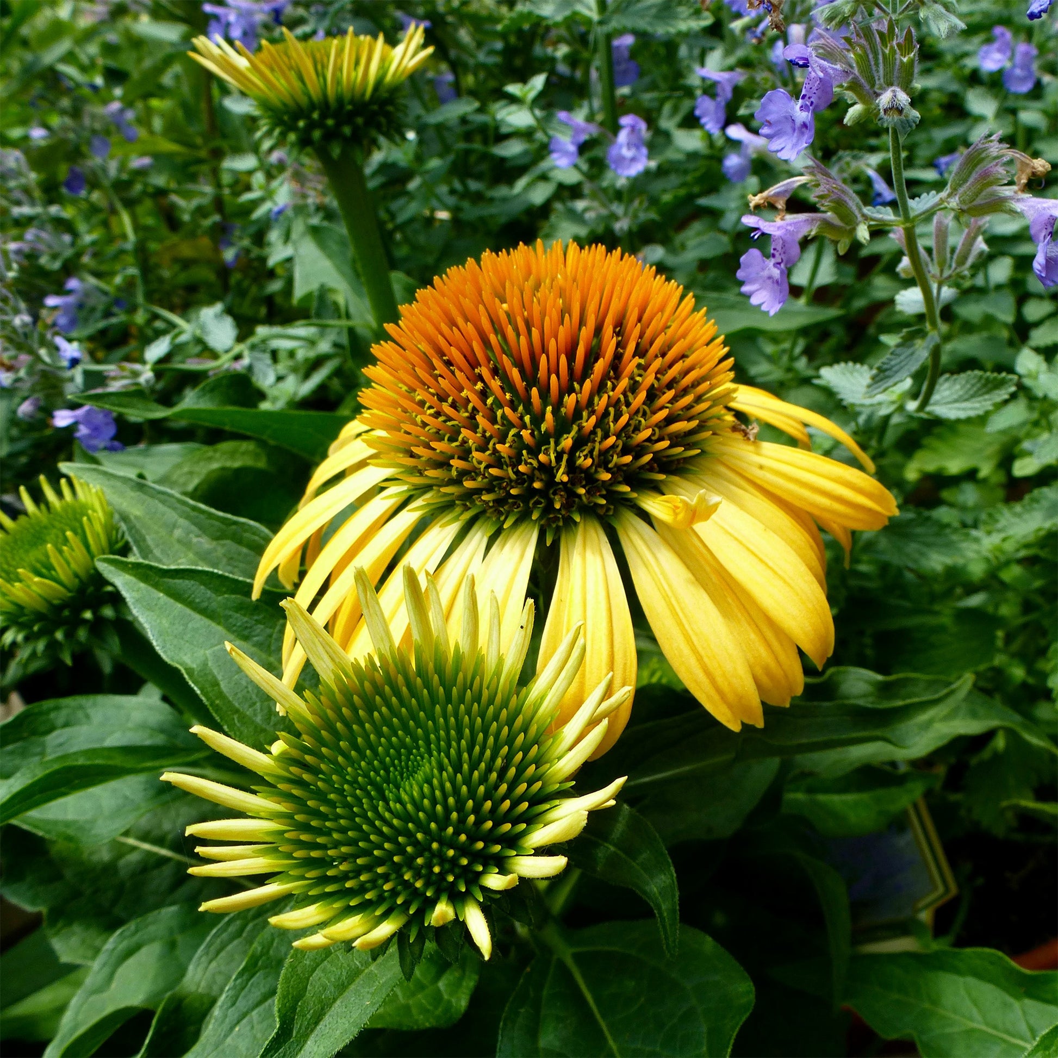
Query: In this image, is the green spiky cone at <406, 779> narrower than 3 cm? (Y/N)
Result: N
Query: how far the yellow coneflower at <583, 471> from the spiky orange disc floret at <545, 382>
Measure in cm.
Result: ~1.1 cm
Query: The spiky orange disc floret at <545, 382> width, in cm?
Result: ~4.1 cm
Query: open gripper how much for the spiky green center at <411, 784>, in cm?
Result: ~3.0 cm
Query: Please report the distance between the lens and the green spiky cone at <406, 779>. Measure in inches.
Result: ~5.4 in
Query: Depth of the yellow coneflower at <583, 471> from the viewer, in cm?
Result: ~15.4 cm
